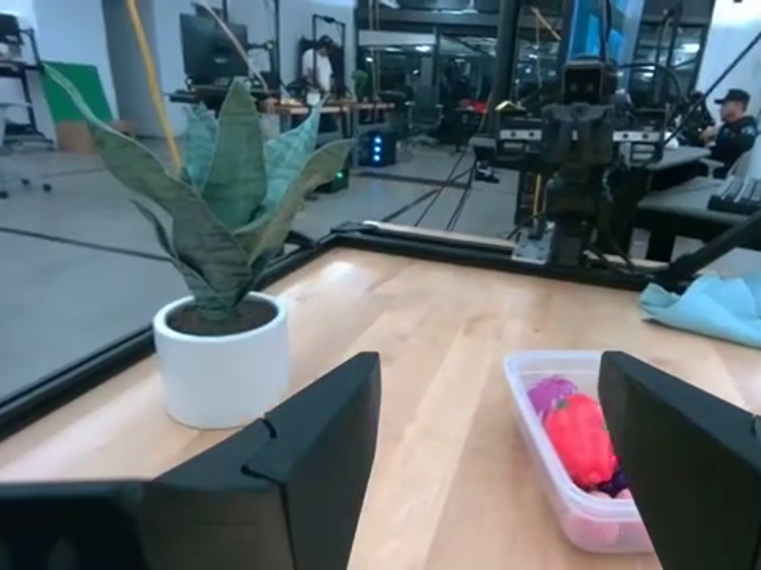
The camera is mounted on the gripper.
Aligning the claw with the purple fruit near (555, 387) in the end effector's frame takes 69 millimeters right and 142 millimeters down.
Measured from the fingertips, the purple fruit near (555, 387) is 284 millimeters away.
